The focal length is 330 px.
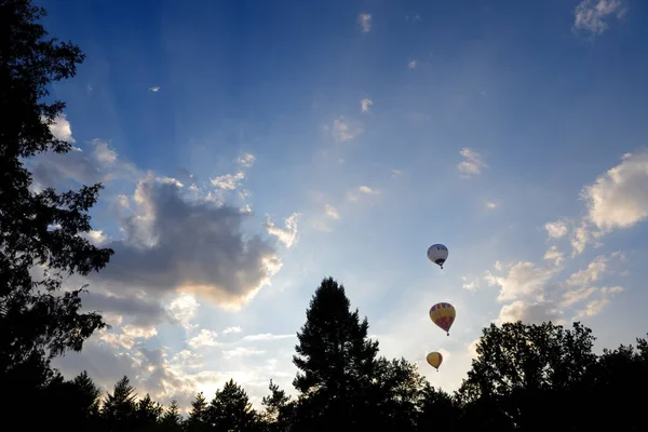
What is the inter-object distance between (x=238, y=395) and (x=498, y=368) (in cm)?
3365

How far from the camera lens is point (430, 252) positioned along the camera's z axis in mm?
38781

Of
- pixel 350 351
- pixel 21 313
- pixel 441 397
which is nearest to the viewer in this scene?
pixel 21 313

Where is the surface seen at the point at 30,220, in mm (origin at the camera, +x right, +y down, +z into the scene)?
(-11496, 191, 12836)

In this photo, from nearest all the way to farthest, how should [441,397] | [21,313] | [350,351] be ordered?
[21,313]
[350,351]
[441,397]

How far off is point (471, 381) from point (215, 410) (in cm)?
3283

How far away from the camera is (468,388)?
32062 millimetres

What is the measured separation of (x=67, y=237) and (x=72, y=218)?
2.63ft

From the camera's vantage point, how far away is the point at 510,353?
102ft

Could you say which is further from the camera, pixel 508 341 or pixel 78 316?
pixel 508 341

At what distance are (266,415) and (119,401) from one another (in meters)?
19.2

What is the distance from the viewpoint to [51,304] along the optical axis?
1338 cm

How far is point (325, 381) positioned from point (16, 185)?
2308cm

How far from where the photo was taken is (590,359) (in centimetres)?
2894

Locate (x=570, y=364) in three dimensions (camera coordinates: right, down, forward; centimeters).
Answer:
(2173, 1308, 2883)

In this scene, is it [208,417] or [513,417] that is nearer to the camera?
[513,417]

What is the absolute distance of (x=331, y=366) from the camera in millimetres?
26578

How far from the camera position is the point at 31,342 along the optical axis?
41.4 feet

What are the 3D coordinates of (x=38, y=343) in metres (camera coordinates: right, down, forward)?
(-11.37, 5.09, 13.03)

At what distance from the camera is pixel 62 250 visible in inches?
538

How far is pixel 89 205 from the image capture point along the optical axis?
583 inches

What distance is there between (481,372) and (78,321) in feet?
109

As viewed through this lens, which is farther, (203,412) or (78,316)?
(203,412)
